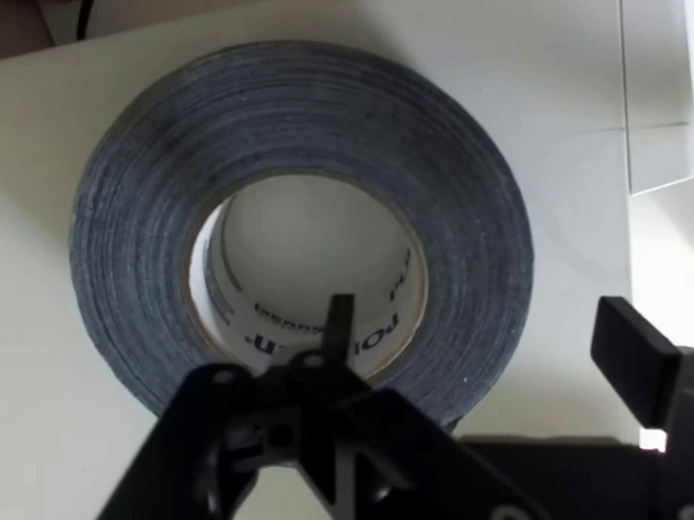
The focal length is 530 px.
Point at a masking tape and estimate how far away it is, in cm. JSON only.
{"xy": [472, 238], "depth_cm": 18.5}
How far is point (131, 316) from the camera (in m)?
0.188
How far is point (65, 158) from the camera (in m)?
0.201
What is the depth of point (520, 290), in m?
0.189
